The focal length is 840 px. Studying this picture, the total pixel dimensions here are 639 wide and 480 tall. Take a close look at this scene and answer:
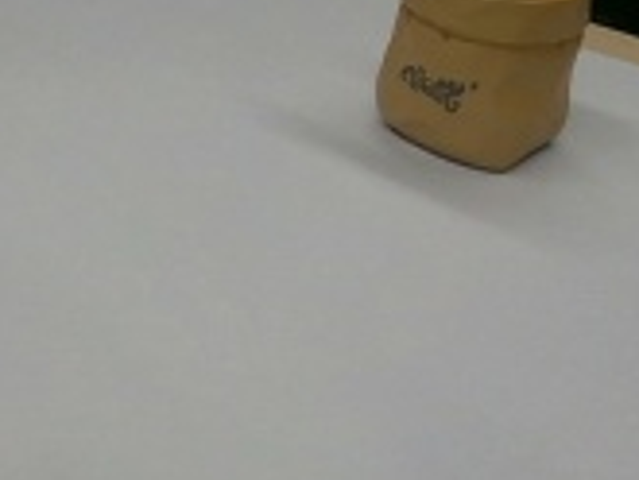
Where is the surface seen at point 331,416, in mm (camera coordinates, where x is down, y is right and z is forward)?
(50, 3, 244)

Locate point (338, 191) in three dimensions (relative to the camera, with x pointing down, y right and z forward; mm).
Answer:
(-20, 8, 346)

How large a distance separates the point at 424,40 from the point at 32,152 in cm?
17.4

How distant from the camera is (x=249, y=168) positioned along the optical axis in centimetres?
35.7

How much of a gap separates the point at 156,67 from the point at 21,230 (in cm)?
15.7

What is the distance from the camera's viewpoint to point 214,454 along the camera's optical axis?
23.1 centimetres

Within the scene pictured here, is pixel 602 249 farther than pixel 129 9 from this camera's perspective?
No

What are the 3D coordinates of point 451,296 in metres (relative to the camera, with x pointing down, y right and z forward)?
(0.019, 0.045, 0.292)

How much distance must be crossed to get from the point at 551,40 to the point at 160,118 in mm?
178

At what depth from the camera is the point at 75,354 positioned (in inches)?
10.24

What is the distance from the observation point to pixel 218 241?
31.2cm

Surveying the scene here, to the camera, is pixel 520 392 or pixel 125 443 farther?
pixel 520 392

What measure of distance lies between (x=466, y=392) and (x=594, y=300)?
70 millimetres

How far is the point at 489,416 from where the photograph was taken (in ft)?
0.809

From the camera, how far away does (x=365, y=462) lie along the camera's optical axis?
0.231 m

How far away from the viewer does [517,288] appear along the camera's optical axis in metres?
0.297

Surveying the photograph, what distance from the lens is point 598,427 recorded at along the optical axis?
24.5 cm

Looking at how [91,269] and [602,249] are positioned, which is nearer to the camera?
[91,269]

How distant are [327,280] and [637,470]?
0.116 metres

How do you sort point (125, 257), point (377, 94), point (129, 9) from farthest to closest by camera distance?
point (129, 9) > point (377, 94) > point (125, 257)

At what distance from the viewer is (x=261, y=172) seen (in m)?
0.355

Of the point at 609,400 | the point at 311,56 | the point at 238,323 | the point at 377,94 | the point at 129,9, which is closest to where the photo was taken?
the point at 609,400
